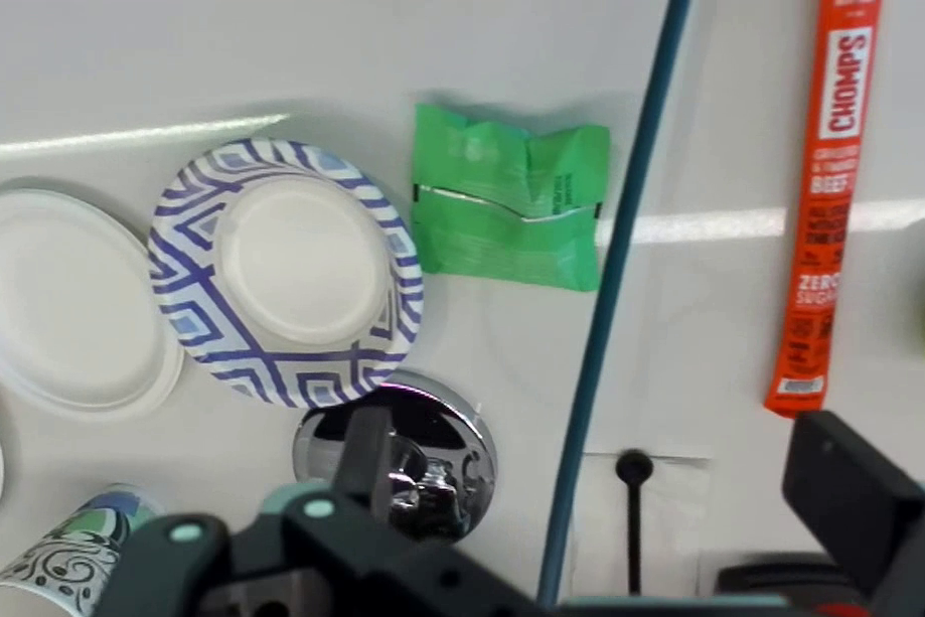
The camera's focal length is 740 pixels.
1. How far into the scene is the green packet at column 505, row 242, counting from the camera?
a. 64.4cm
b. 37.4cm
b. 37.4cm
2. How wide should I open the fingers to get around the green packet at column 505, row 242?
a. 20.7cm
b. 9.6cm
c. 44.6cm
b. 9.6cm
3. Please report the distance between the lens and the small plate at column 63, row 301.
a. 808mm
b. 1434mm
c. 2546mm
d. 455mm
d. 455mm
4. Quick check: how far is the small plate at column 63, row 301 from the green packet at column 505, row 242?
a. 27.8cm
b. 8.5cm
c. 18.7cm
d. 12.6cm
a. 27.8cm
